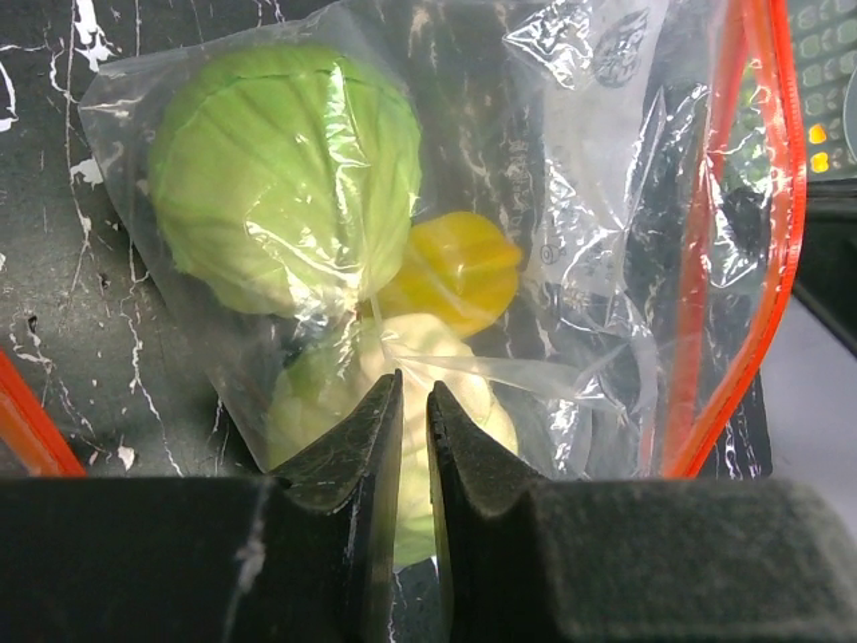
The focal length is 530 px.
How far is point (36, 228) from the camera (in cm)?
18.3
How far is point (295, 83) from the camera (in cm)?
16.4
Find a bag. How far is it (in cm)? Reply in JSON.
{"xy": [362, 197], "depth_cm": 17.5}
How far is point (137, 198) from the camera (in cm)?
20.4
